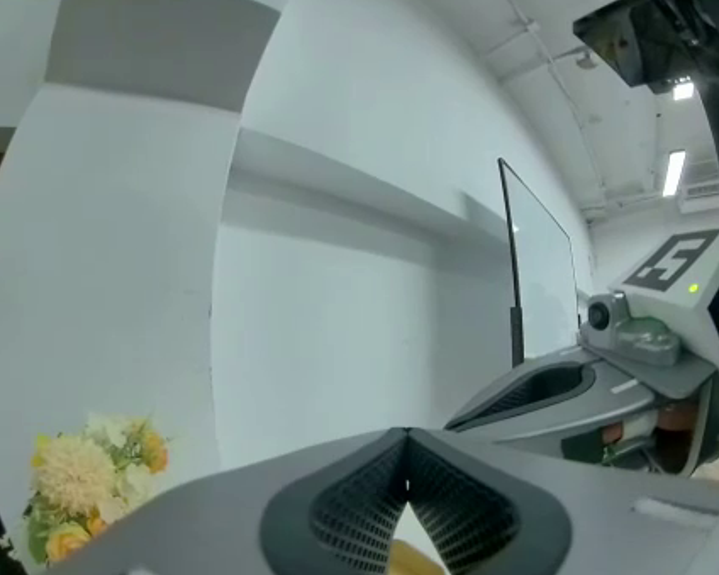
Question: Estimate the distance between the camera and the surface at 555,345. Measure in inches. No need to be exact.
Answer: About 36 inches

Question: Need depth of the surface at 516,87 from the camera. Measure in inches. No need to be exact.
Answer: About 59 inches

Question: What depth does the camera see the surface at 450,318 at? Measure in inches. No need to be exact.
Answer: About 38 inches

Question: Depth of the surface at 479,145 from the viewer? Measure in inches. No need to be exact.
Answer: About 41 inches

